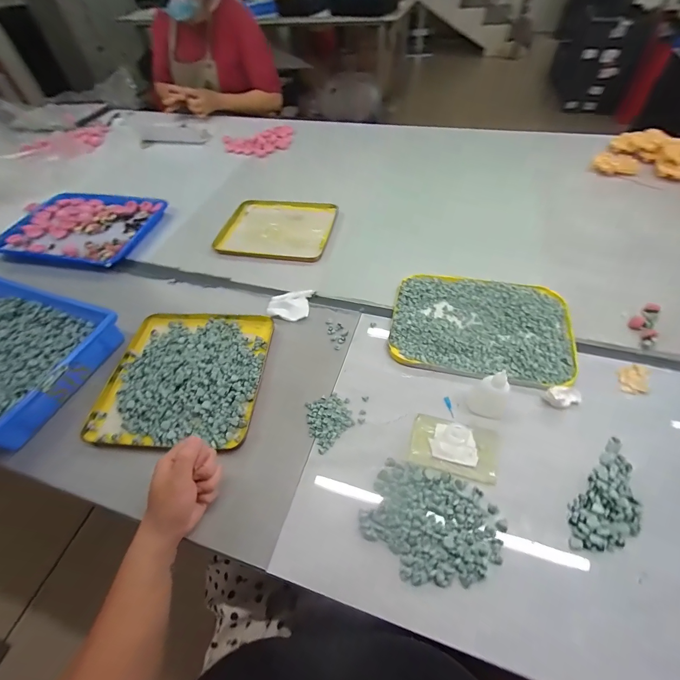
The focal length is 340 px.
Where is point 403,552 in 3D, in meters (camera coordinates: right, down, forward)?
(0.070, 0.235, 0.373)

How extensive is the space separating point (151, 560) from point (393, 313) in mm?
463

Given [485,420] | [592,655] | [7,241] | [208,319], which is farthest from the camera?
[7,241]

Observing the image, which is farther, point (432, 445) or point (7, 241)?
point (7, 241)

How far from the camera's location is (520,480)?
17.03 inches

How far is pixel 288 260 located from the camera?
0.704 metres

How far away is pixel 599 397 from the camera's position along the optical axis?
473 mm

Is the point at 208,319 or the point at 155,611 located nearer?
the point at 155,611

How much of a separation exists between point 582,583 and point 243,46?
5.299 ft

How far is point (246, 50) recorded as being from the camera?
1175 millimetres

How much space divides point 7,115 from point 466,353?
65.86 inches

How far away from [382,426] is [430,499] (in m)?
0.109

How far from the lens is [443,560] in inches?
14.40

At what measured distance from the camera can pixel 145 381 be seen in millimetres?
529

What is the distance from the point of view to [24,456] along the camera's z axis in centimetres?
49.6

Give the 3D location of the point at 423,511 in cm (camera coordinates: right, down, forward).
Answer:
(9.6, 19.8, 39.0)

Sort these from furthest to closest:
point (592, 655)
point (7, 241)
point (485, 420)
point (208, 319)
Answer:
1. point (7, 241)
2. point (208, 319)
3. point (485, 420)
4. point (592, 655)

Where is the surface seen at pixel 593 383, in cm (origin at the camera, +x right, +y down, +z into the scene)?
(36.6, 6.2, 48.8)

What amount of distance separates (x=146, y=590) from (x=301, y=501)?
7.05 inches

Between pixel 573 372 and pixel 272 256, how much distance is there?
1.885 feet

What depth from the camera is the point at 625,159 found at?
81.6cm

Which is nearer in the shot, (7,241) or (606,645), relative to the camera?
(606,645)

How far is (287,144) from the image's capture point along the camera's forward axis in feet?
3.462
